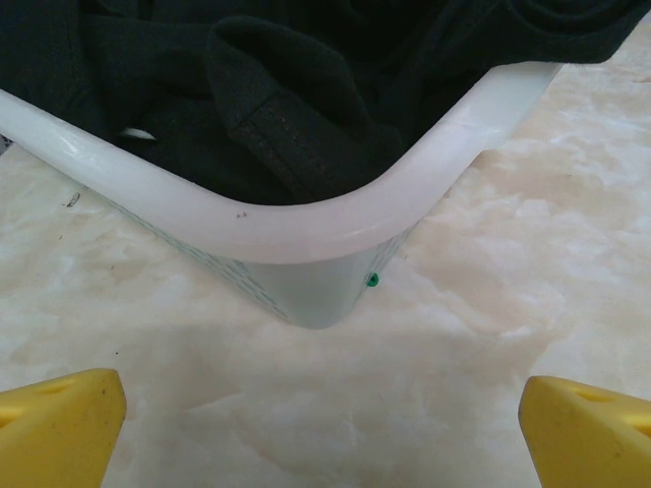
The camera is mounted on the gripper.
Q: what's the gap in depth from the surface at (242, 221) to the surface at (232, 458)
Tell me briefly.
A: 5.6 cm behind.
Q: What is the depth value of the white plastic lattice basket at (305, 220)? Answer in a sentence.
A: I'd say 8.8 cm.
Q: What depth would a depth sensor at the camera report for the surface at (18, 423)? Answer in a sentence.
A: It's 6.6 cm away.
